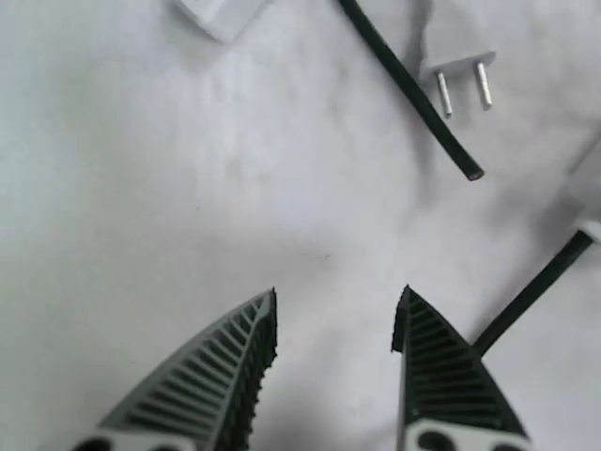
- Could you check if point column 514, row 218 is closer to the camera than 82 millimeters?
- no
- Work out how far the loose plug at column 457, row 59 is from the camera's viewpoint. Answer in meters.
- 0.131 meters.
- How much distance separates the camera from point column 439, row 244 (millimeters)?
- Estimated at 145 millimeters.
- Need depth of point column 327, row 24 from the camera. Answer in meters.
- Looks like 0.146 meters.
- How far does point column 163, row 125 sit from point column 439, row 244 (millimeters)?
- About 109 millimeters, straight-line.
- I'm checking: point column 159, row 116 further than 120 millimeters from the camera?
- yes
